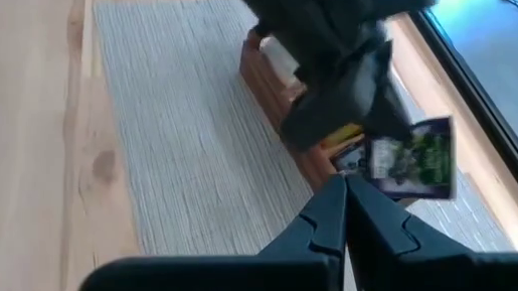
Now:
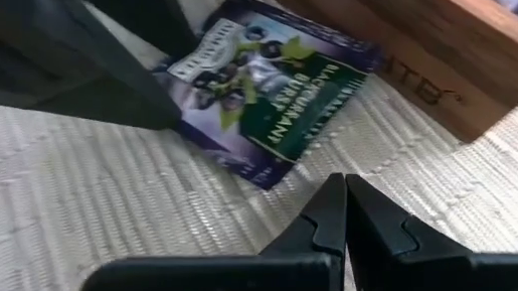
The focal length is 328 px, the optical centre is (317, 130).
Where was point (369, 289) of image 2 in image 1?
on the gripper
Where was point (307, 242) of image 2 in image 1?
on the gripper
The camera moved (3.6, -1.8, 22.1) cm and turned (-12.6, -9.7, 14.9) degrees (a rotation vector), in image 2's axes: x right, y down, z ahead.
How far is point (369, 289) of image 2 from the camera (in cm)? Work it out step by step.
Same point in image 1: it moves with the camera, so can't triangulate
Depth ≈ 7.6 cm
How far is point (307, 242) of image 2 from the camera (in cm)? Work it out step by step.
Same point in image 1: it moves with the camera, so can't triangulate
Depth ≈ 6.3 cm
